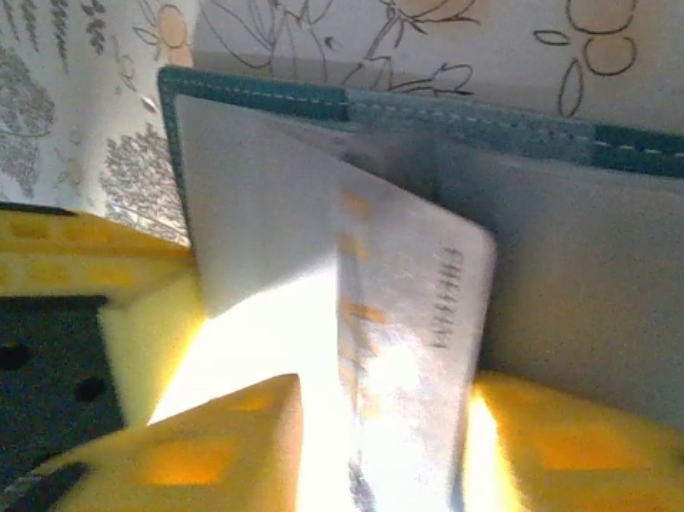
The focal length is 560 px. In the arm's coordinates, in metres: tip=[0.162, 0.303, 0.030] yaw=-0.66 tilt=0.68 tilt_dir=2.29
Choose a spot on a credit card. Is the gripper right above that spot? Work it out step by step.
Credit card: at (409, 317)
Where the gripper would land: (394, 390)
Offset right in the picture ≈ 0.004 m
Offset up in the picture ≈ 0.017 m
Picture right, in the arm's axes = (cos(yaw), sin(yaw)) = (cos(-0.66), sin(-0.66)) = (0.790, -0.613)
Picture up, in the arm's axes = (-sin(yaw), cos(yaw)) = (0.613, 0.790)
Move = offset right * picture right + offset up * picture up = 0.004 * (0.790, -0.613) + 0.017 * (0.613, 0.790) = (0.014, 0.011) m
New position = tip + move = (0.162, 0.303) + (0.014, 0.011) = (0.176, 0.314) m
Distance to move = sqrt(0.014^2 + 0.011^2) = 0.018 m
Lined up (within 0.02 m)? 0.018 < 0.02, so yes
